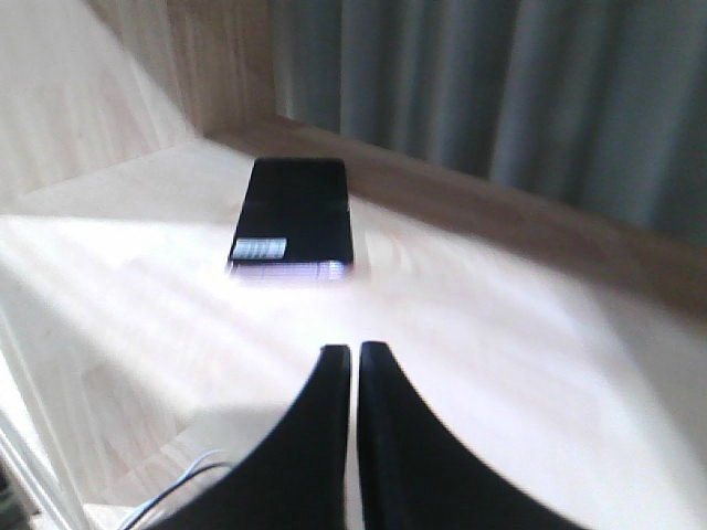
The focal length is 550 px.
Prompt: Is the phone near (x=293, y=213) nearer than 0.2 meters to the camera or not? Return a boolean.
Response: False

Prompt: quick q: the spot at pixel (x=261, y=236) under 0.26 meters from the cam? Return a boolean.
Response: False

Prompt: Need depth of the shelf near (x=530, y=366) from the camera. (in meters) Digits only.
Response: 0.263

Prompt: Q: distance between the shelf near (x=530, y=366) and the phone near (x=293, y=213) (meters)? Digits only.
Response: 0.191

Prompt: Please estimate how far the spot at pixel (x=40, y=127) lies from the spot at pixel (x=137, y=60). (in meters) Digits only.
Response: 0.092

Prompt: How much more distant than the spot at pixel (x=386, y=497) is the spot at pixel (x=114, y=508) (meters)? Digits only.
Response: 0.483

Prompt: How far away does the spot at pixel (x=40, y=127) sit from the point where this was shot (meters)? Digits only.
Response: 0.402

